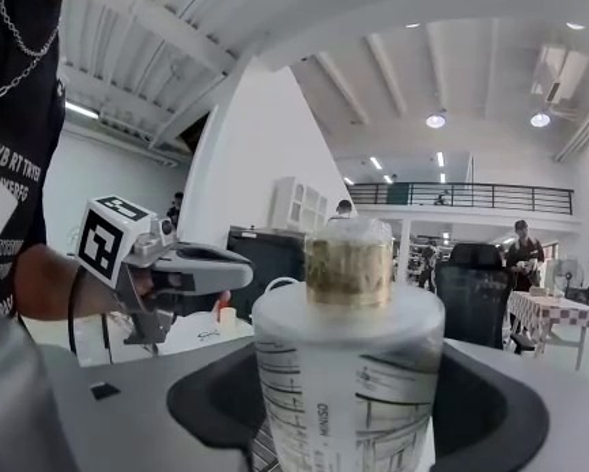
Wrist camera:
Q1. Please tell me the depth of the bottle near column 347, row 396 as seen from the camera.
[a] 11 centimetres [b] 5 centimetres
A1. b

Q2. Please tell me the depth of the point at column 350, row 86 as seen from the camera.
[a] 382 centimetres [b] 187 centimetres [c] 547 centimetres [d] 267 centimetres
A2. c

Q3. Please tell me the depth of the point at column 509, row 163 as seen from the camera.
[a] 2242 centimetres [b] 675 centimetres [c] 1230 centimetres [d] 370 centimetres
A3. d

